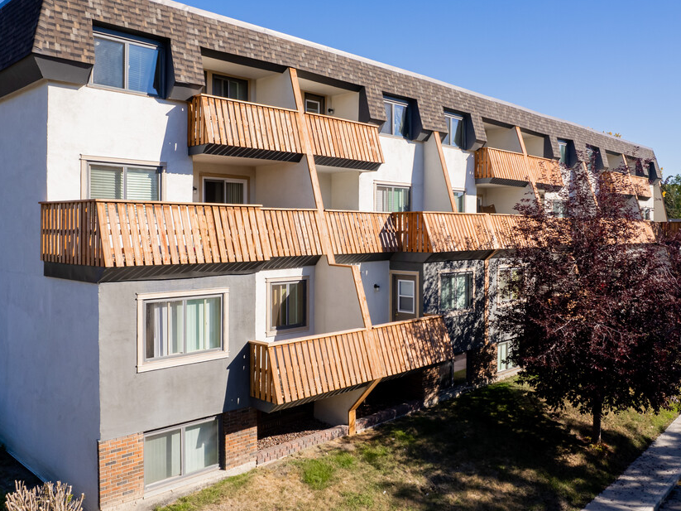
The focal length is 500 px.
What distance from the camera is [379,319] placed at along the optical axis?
17.0 metres

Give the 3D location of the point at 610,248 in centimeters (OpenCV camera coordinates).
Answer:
(744, -21, 1385)

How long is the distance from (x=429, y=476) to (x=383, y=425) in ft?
9.10

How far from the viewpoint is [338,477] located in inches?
486

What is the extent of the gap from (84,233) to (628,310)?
13.5m

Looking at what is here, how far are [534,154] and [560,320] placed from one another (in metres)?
16.3

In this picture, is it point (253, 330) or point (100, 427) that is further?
point (253, 330)

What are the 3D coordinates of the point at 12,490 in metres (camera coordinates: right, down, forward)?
(-7.67, 5.50, 11.84)

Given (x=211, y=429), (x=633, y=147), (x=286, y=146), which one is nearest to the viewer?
(x=211, y=429)

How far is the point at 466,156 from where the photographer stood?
21993 mm

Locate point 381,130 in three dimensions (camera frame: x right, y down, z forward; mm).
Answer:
(1527, -4713, 18837)

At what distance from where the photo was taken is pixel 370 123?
17.8m

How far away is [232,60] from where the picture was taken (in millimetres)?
14490

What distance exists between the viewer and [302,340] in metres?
12.3

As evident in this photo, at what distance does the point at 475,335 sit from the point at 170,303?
11440mm

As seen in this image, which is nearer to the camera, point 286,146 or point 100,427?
point 100,427

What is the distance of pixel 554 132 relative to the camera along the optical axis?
26851 mm

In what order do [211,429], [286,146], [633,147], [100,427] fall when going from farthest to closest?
[633,147] → [286,146] → [211,429] → [100,427]

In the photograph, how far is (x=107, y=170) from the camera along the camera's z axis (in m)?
12.3

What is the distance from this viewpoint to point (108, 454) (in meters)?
10.3

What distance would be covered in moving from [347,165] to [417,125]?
458 cm

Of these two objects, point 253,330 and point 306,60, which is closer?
point 253,330

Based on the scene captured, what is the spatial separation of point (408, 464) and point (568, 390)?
5.16 meters
